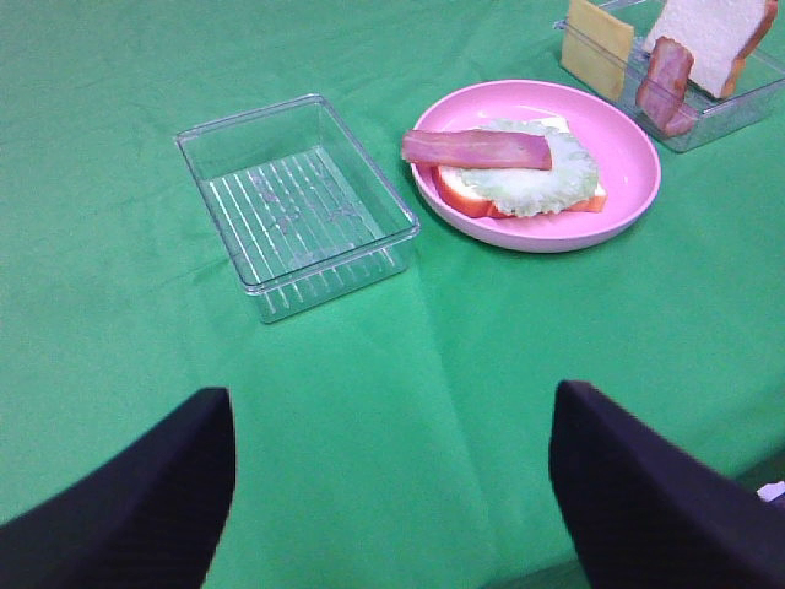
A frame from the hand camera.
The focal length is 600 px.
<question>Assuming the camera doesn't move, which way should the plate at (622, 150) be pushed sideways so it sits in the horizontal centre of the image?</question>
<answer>Left.</answer>
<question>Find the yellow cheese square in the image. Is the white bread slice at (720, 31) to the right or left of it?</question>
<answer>Right.</answer>
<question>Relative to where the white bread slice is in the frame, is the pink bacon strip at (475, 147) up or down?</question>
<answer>Down.</answer>
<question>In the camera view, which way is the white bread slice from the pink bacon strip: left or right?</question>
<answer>Right.</answer>
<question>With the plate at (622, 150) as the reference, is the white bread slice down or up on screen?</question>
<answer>Up.</answer>
